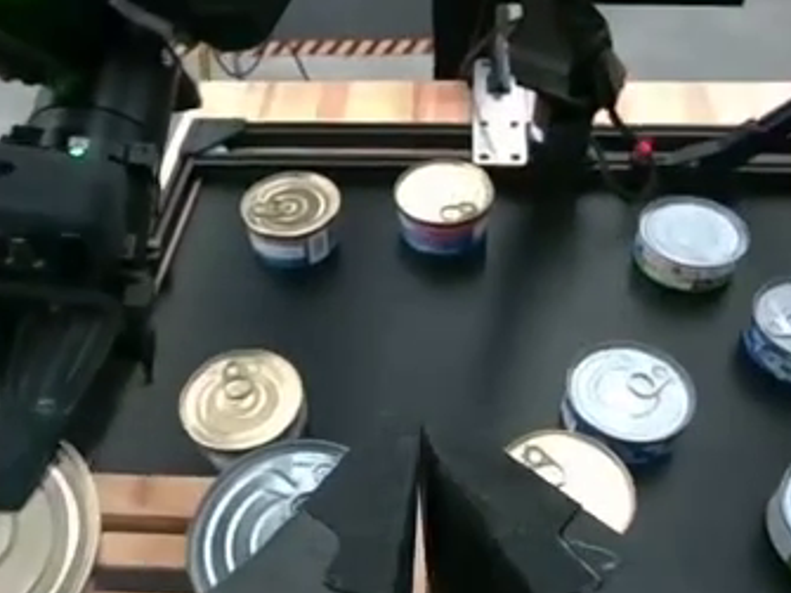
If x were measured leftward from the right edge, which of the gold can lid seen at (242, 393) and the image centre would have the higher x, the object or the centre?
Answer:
The object.
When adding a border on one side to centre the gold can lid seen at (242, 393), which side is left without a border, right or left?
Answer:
Right.
